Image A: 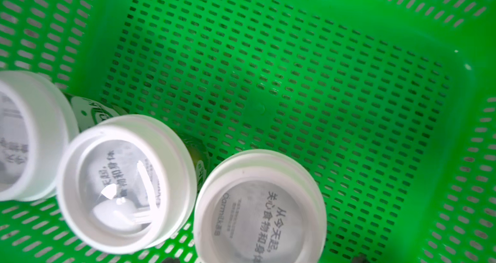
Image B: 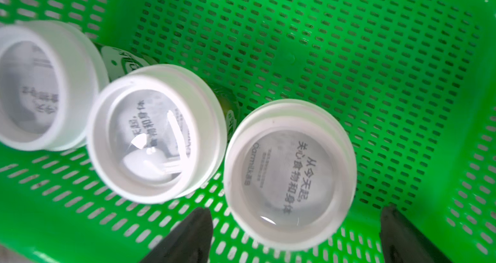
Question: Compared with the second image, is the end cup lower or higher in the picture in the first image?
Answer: Lower

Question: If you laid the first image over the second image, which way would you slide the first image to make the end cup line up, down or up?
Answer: Up

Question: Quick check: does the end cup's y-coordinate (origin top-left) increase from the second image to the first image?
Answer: Yes

